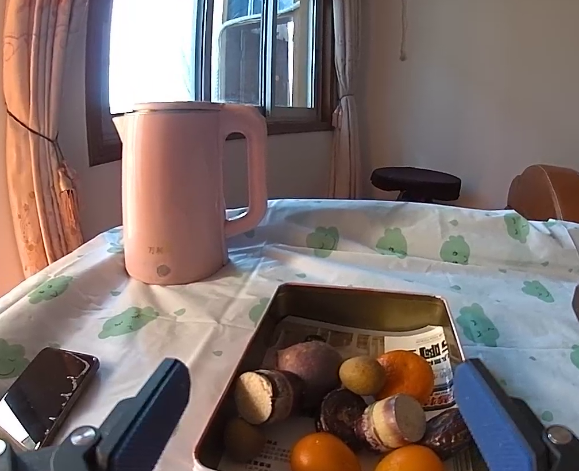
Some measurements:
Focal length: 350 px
viewer distance to pixel (467, 240):
0.5 metres.
distance from camera to pixel (365, 163):
2.7 metres.
the worktop at (503, 275) distance from viewpoint:
0.4 metres.
est. distance pixel (574, 166) to the worktop at (503, 275):
2.4 metres.
point-to-point distance pixel (468, 155)–pixel (347, 154):
0.9 metres.
